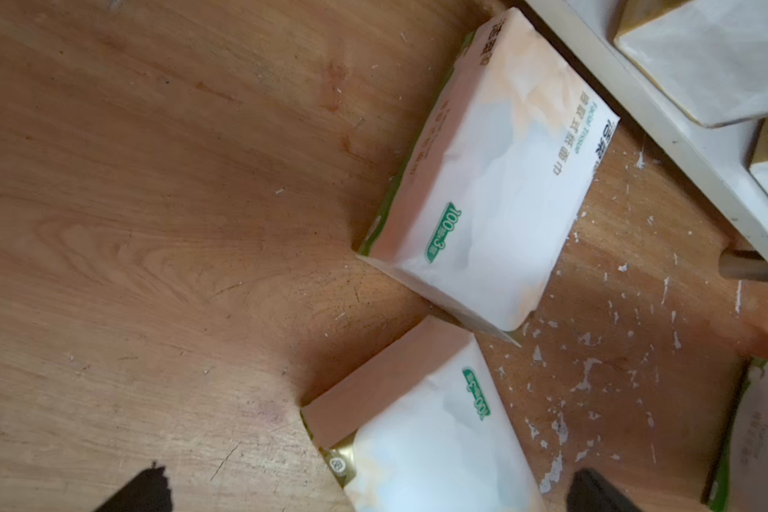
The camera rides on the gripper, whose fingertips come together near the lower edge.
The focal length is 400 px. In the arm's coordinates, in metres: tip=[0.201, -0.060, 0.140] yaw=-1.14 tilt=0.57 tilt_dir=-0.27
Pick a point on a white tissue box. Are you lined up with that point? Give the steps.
White tissue box: at (410, 429)
Where the gripper would land: (271, 352)
Gap right in the picture ~ 0.052 m
Gap up in the picture ~ -0.025 m
Picture right, in the arm's axes = (cos(yaw), sin(yaw)) = (cos(-1.14), sin(-1.14)) = (0.418, -0.909)
Picture up, in the arm's axes = (-sin(yaw), cos(yaw)) = (0.909, 0.418)
Move = gap right * picture right + gap up * picture up = 0.052 * (0.418, -0.909) + (-0.025) * (0.909, 0.418) = (-0.001, -0.058) m
New position = tip + move = (0.201, -0.060) + (-0.001, -0.058) = (0.200, -0.118) m
Distance to move = sqrt((-0.001)**2 + (-0.058)**2) = 0.058 m
Lined up (within 0.02 m)? 0.058 >= 0.02, so no
